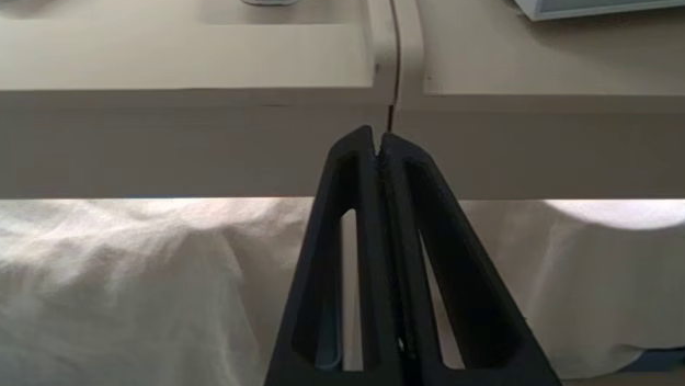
- point (1, 301) vs point (374, 11) nearer camera: point (374, 11)
